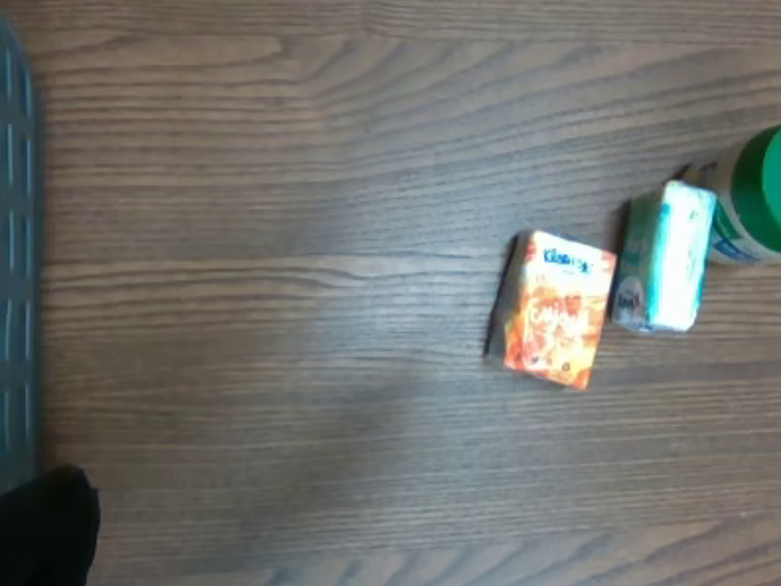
Which half of the photo, left or right, would you crop off to get rid of the pale green packet seen at [659, 277]?
Answer:
right
Would turning the camera left reduce the error in centring the orange box seen at [559, 277]?
Answer:
no
If the image were rotated 180 degrees, which side would the orange box seen at [559, 277] be on, left or right?
Answer:
left
